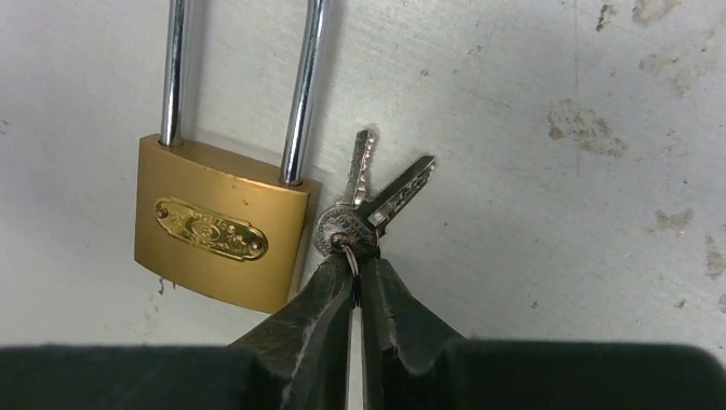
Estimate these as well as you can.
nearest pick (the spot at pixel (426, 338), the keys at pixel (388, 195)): spot at pixel (426, 338)
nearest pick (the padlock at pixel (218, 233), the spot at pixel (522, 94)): spot at pixel (522, 94)
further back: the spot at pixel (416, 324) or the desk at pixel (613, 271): desk at pixel (613, 271)
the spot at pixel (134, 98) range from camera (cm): 15.3
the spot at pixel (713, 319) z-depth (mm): 132
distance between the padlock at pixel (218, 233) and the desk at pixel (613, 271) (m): 0.118
